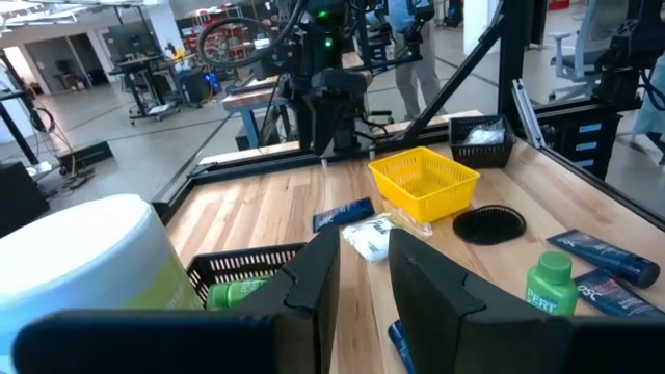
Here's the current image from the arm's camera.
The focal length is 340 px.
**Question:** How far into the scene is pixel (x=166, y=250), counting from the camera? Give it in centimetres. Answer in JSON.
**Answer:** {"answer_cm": 22.9}

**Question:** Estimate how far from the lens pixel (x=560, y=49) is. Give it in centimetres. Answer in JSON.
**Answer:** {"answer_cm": 332.5}

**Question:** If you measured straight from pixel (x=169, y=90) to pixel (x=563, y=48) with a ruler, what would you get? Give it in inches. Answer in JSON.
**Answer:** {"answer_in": 200.8}

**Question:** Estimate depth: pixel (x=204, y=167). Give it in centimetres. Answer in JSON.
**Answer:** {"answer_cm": 90.1}

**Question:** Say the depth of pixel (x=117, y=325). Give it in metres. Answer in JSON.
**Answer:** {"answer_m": 0.034}

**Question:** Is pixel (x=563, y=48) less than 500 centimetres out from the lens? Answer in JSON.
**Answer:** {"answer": true}

